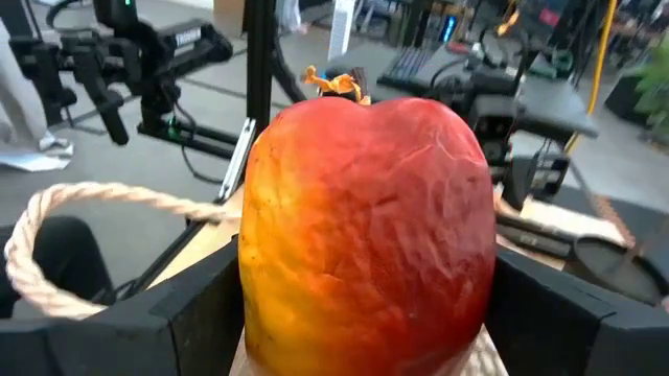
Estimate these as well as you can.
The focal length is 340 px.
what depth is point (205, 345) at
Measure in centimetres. 7.1
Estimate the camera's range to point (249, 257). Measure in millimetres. 77
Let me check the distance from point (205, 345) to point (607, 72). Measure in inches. 245.8
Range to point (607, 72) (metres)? 4.665
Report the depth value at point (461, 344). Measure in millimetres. 77
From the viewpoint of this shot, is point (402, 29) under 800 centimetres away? Yep.
